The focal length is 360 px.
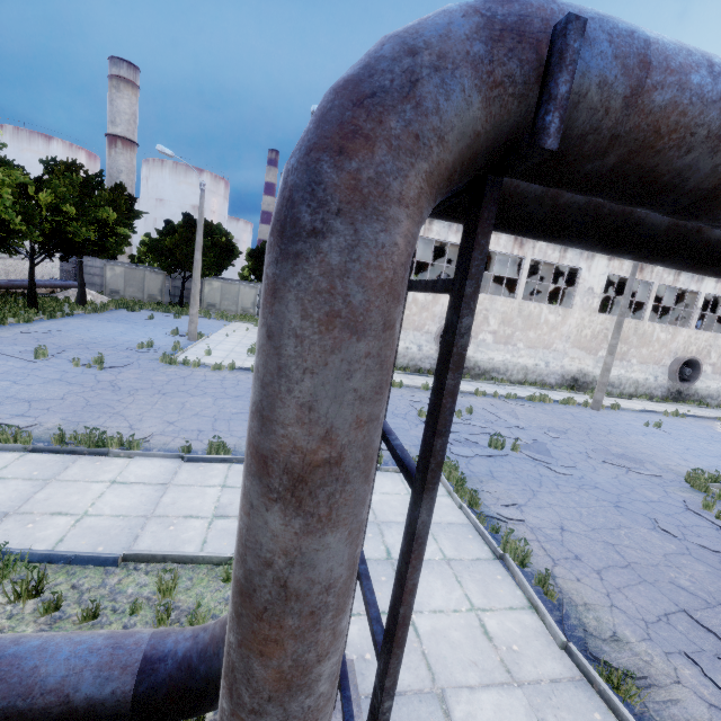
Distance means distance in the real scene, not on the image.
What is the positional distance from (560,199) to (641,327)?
2859 centimetres

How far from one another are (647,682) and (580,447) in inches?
382

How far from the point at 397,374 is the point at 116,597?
17.4m

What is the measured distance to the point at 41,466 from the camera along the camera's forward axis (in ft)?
23.0

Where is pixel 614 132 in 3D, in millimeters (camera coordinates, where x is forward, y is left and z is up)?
(1351, -952, 855)

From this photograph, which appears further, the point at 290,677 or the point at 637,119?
the point at 290,677

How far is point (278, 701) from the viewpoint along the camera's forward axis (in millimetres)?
1541

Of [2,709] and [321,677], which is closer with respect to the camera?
[321,677]

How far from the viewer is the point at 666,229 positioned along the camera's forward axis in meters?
2.61

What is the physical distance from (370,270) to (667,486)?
13960mm

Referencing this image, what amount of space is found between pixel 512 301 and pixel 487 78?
23338mm

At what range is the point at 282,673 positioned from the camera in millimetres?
1514

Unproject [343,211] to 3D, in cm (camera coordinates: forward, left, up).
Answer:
(119, 6, 49)

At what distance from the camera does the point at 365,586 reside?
253 cm

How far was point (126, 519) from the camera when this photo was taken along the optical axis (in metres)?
5.95

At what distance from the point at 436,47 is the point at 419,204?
464 millimetres

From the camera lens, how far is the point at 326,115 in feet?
3.97

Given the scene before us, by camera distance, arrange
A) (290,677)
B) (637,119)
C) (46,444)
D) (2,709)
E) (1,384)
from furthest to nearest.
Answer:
1. (1,384)
2. (46,444)
3. (2,709)
4. (290,677)
5. (637,119)

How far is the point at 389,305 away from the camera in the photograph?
1.34 meters

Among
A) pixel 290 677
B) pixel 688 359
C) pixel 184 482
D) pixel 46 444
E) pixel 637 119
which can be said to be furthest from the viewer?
pixel 688 359

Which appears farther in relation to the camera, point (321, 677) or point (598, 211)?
point (598, 211)

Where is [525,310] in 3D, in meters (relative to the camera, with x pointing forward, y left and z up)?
(22.81, -10.44, 3.17)

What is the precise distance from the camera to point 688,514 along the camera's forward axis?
9281 millimetres
